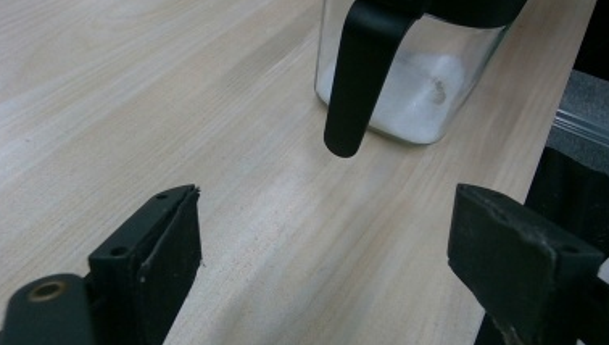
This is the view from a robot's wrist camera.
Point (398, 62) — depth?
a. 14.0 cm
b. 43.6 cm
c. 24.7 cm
a
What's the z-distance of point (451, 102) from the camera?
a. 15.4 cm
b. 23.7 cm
a
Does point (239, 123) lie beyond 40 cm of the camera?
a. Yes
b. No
b
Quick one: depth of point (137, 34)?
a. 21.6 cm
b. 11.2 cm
a
